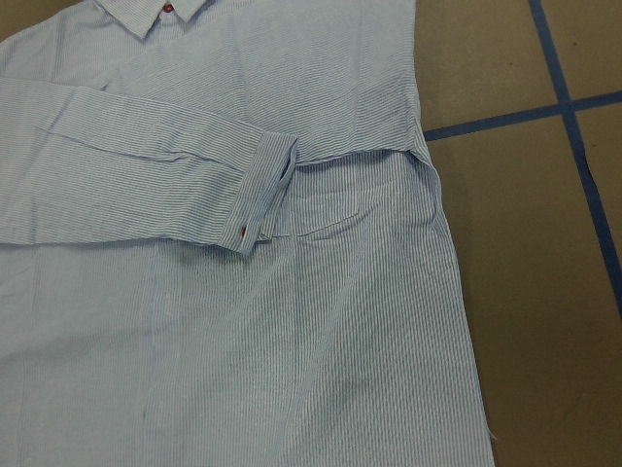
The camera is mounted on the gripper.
Q1. Estimate the camera's range to pixel (27, 432).
(a) 25.2 cm
(b) 15.5 cm
(c) 41.0 cm
(d) 9.5 cm
A1. (c) 41.0 cm

Q2. Estimate the camera's range to pixel (312, 154).
(a) 71.2 cm
(b) 23.2 cm
(c) 13.2 cm
(d) 40.7 cm
A2. (d) 40.7 cm

Q3. Estimate the camera's range to pixel (304, 370).
(a) 17.3 cm
(b) 36.6 cm
A3. (b) 36.6 cm

Q4. Estimate the camera's range to pixel (289, 351).
(a) 23.6 cm
(b) 37.4 cm
(c) 93.5 cm
(d) 59.1 cm
A4. (b) 37.4 cm

